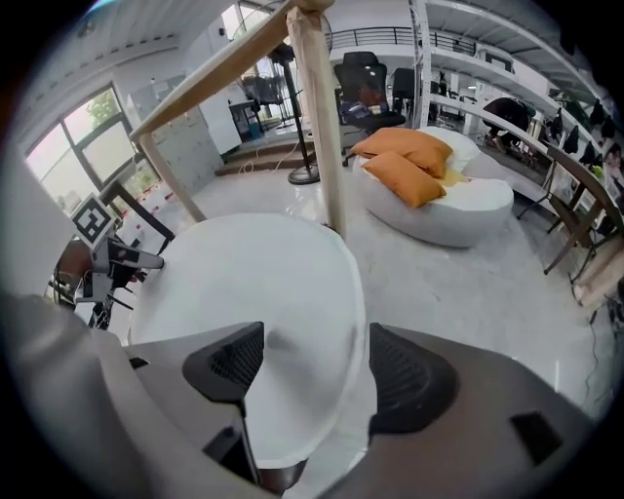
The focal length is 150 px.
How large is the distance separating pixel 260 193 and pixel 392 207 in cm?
117.3

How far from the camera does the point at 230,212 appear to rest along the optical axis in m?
1.226

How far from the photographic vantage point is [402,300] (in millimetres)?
523

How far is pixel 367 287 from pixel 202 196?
2.422 m

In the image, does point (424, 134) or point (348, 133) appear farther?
point (348, 133)

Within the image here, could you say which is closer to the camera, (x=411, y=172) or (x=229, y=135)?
(x=411, y=172)

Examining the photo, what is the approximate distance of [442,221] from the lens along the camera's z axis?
1.680 ft

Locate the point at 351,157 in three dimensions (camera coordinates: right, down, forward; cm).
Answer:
(35.2, -92.3, 133.6)

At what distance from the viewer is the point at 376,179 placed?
0.652 metres

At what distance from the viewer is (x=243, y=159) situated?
208.3 centimetres

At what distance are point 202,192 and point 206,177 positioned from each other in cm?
39.3

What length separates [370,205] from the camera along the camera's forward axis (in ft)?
2.610

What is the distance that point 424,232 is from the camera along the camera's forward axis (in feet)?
1.979

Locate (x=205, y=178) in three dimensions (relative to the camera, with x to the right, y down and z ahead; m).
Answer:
(-1.934, -1.214, 2.070)

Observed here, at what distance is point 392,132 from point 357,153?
296 millimetres

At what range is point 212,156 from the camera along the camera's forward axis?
79.75 inches

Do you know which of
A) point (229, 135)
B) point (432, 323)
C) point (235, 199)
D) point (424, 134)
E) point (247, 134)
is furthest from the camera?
point (247, 134)

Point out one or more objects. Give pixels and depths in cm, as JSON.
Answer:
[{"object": "cushion", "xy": [406, 179], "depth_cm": 51.6}]
